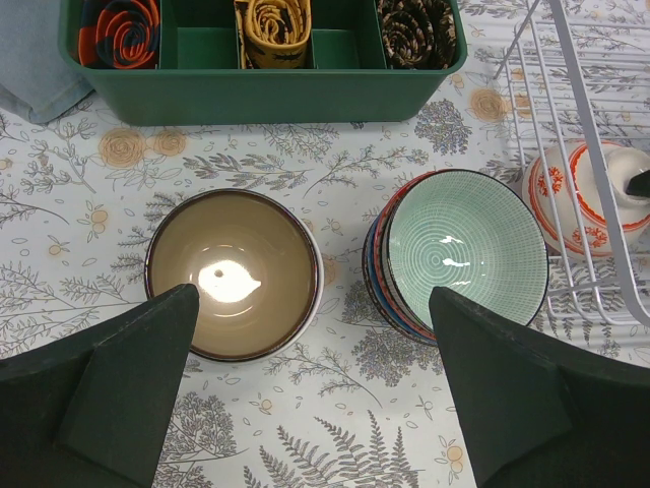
less depth (the surface at <129, 147> vs the surface at <294, 463>): surface at <294, 463>
estimated depth of the surface at <389, 268> (centimetres): 23.7
depth reading for the surface at <154, 201> (centimetres): 33.9
proximity winner the surface at <506, 228> vs the surface at <37, 224>: surface at <506, 228>
